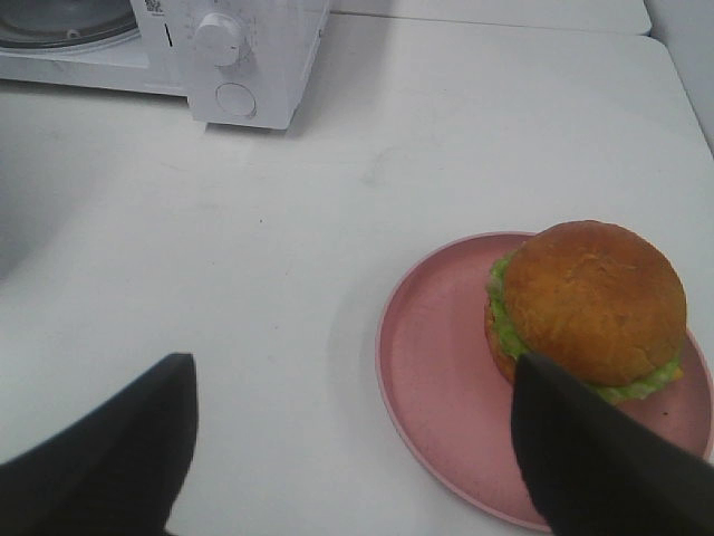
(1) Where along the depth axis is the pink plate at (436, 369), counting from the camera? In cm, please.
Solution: roughly 37.0 cm
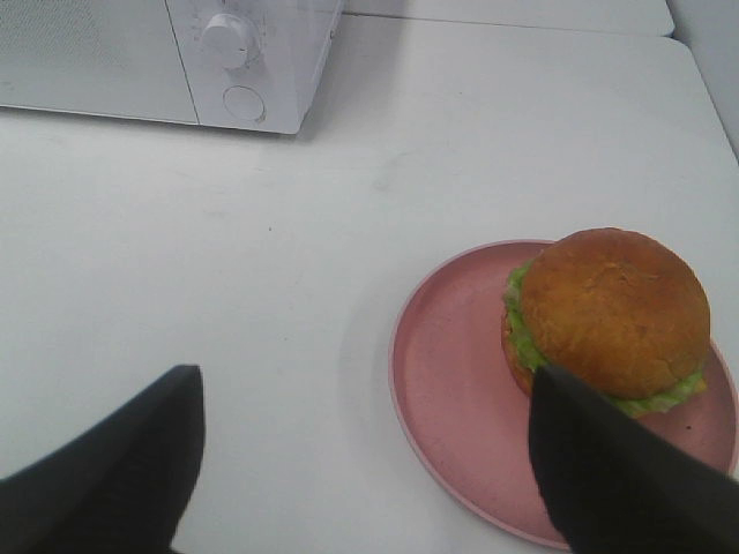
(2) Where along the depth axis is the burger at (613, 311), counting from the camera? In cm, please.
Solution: roughly 30.4 cm
